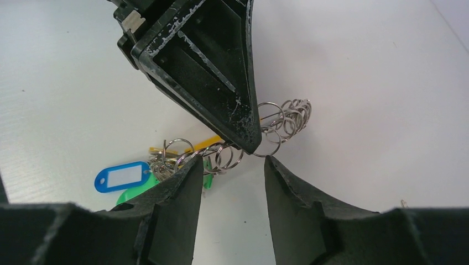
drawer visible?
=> No
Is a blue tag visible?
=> Yes
